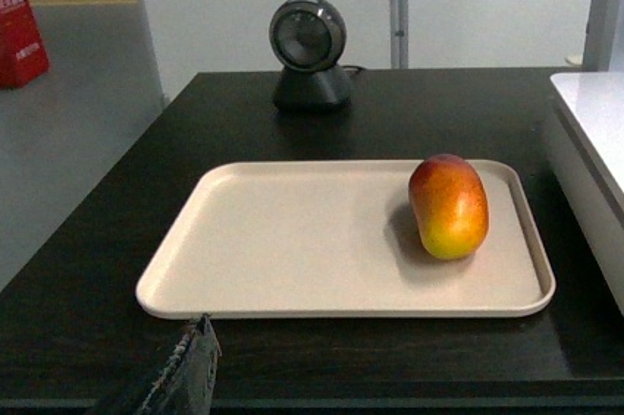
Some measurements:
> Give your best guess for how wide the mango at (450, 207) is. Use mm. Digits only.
58
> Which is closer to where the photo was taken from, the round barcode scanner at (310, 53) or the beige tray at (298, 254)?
beige tray
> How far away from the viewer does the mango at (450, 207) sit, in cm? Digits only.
44.3
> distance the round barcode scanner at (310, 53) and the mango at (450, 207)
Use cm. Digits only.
36.1
